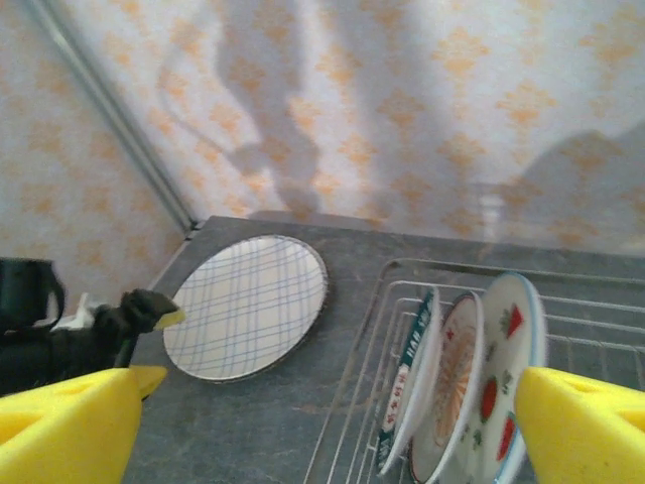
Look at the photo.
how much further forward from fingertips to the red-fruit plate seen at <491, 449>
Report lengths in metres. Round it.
About 0.13 m.

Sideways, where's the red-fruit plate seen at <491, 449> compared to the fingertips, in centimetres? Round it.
Right 13 cm.

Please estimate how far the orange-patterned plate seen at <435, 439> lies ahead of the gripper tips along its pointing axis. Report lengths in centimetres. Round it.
About 15 cm.

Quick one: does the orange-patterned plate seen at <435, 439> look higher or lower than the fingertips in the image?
Lower.

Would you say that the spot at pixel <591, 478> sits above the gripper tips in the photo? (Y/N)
N.

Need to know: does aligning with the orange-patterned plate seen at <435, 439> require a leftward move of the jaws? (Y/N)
N.

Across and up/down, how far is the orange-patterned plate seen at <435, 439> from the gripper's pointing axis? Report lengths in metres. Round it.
Right 0.09 m; down 0.21 m.

